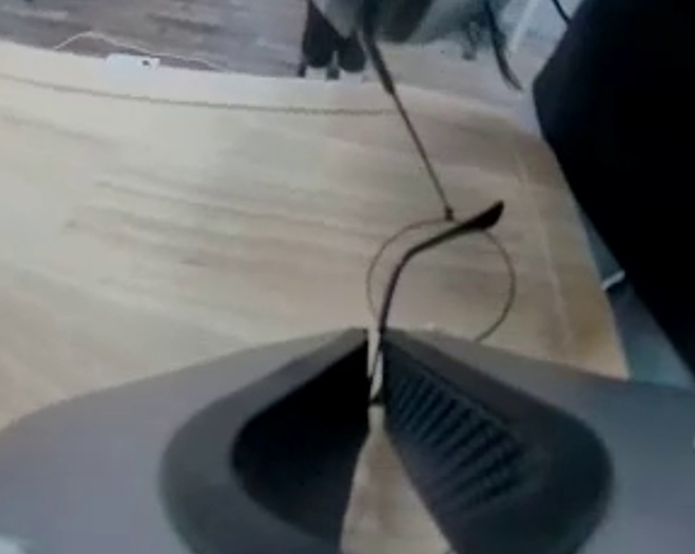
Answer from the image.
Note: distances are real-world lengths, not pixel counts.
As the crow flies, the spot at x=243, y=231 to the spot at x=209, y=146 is 5.1 cm.
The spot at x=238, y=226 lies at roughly 15.0 cm from the camera.
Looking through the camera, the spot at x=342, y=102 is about 20.2 cm away.
